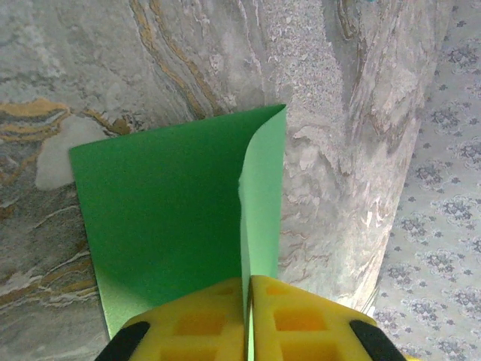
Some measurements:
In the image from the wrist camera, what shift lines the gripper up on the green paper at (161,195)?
24 mm to the left, 34 mm up
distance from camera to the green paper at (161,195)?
79 mm
